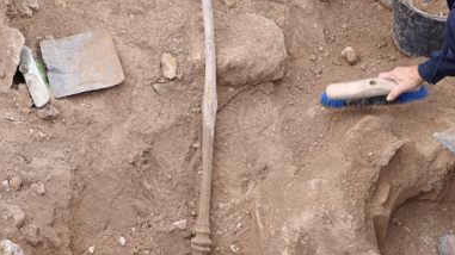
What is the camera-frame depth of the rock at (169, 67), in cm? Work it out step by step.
Edge pixels: (168, 52), (170, 79)
True size parallel to the image plane: about 17.8 cm
Size in pixels = sqrt((170 - 168)^2 + (79 - 52)^2) = 27 px
Focal length: about 470 px
Distance = focal length * true size / size in pixels = 470 * 17.8 / 27 = 309.9 cm
